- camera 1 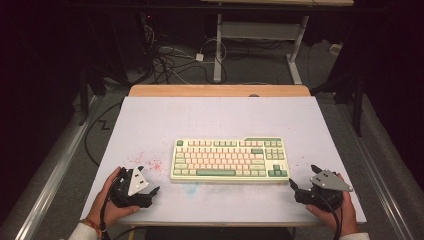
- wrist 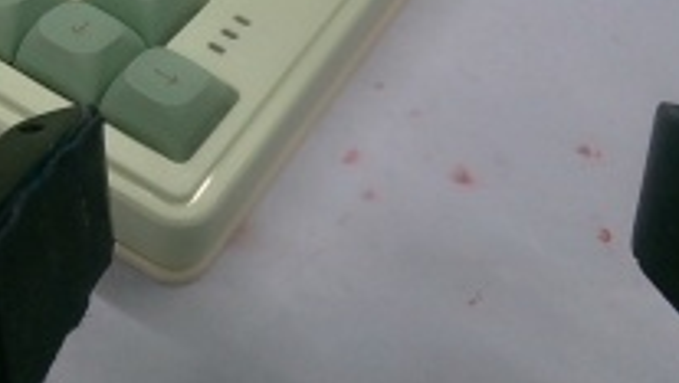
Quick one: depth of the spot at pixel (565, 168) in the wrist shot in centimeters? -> About 18.6cm.
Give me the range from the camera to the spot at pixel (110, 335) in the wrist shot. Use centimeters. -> About 12.9cm.
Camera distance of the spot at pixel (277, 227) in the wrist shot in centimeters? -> About 15.1cm.
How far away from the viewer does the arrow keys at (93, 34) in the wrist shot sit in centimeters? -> About 12.7cm.
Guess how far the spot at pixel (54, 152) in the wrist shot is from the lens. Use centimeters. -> About 8.0cm.
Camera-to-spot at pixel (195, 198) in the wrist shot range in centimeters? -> About 12.5cm.
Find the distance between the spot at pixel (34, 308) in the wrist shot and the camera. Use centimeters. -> About 7.3cm.
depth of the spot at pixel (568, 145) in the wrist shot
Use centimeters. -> About 19.1cm.
